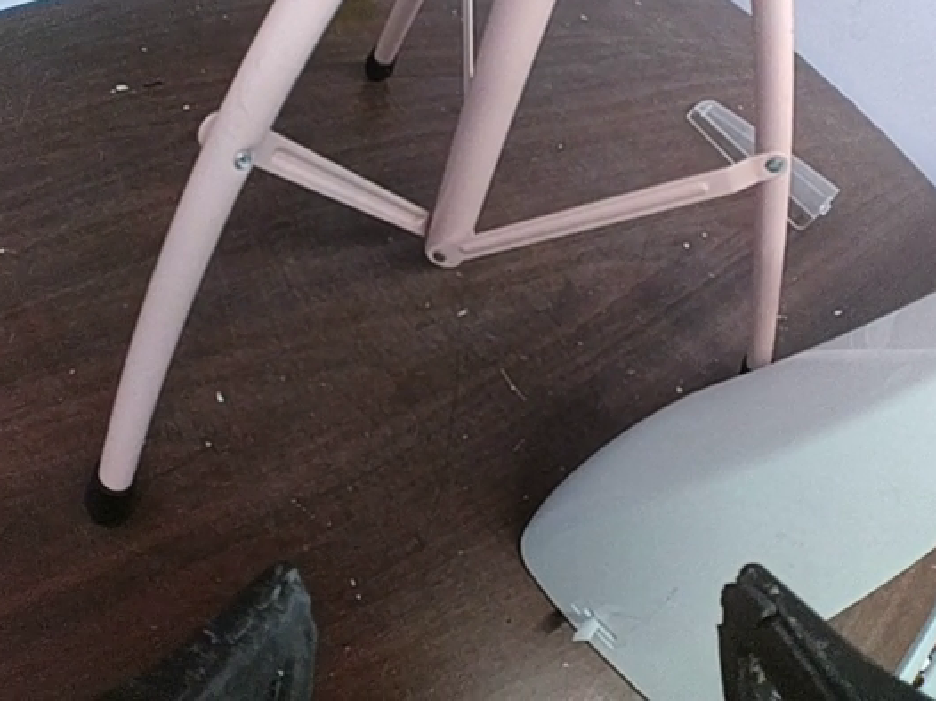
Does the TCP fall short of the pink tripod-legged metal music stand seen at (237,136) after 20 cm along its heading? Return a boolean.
false

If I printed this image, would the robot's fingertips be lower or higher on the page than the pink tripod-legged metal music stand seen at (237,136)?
lower

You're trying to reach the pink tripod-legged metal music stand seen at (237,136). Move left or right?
left

